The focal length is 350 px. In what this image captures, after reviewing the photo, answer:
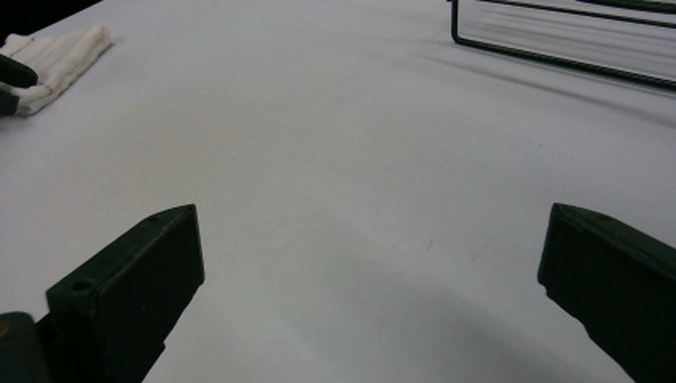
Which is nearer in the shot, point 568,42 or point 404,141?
point 404,141

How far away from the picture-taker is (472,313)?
0.431ft

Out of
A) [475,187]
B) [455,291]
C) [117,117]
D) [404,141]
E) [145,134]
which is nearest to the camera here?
[455,291]

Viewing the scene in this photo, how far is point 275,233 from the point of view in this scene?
0.175 metres

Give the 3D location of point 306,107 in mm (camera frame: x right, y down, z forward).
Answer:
(-21, -57, 238)

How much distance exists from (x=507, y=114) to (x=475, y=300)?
0.373 feet

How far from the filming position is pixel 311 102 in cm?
24.0

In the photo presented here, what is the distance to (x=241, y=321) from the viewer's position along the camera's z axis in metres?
0.149

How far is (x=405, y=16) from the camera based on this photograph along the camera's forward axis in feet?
0.963

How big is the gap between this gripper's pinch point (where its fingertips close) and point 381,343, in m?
0.055

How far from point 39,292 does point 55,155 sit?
13.1cm

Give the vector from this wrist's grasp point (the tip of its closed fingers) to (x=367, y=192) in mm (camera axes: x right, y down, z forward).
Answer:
(7, -6, 68)

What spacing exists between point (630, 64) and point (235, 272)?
250 millimetres

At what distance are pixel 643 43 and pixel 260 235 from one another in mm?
254

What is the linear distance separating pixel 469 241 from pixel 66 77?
403 mm

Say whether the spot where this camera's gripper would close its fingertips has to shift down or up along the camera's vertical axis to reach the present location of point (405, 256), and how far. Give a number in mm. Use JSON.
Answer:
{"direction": "down", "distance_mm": 22}

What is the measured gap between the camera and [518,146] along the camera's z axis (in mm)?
179

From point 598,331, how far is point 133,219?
0.219 metres

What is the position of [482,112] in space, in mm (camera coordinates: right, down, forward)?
(84, -46, 201)

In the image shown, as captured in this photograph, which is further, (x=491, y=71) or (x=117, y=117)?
(x=117, y=117)

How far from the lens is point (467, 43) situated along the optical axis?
0.804 ft

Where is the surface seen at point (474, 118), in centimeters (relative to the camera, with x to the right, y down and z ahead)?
(7.8, -4.1, 19.8)

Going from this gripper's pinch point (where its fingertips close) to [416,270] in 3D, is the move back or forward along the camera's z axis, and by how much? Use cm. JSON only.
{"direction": "forward", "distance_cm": 3.5}

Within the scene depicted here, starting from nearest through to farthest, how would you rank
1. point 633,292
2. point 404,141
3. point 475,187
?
point 633,292
point 475,187
point 404,141

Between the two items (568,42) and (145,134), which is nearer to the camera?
(568,42)

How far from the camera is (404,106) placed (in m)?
0.218

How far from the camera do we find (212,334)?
0.147 metres
